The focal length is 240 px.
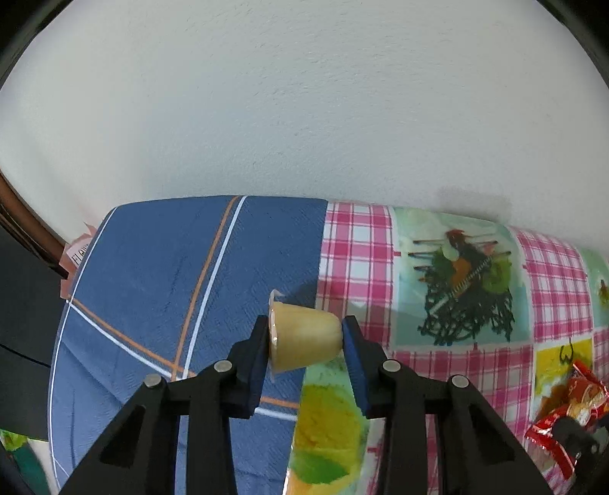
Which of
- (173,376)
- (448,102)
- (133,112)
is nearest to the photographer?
(448,102)

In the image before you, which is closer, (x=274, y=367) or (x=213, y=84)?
(x=274, y=367)

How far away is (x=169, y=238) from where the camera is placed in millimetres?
184

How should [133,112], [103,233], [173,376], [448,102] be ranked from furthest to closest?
[103,233] → [133,112] → [173,376] → [448,102]

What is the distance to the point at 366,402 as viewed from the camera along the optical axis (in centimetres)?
6.3

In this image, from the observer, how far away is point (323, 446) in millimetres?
94

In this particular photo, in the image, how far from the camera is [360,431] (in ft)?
0.317

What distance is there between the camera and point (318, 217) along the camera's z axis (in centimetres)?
17.1

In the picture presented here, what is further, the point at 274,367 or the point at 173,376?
the point at 173,376

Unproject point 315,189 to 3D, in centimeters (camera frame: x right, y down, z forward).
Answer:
(0.8, -4.4, 17.6)

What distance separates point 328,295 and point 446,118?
5.31 inches

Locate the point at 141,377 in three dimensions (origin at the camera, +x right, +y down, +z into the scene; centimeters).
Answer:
(-12.0, 9.3, 12.1)

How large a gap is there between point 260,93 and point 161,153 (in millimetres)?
115

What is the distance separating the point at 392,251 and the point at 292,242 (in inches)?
2.67

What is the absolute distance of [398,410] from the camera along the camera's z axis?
0.052m

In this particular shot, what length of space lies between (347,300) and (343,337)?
3.0 cm

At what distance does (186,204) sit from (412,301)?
20.6 cm

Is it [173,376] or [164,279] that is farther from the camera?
[164,279]

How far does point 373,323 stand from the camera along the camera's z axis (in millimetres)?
128

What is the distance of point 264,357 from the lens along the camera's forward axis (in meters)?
0.093

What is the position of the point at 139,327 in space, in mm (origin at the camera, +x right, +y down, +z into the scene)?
(-129, 60, 142)

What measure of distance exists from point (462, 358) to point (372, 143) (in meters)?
0.146

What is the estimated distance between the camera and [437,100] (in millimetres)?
103
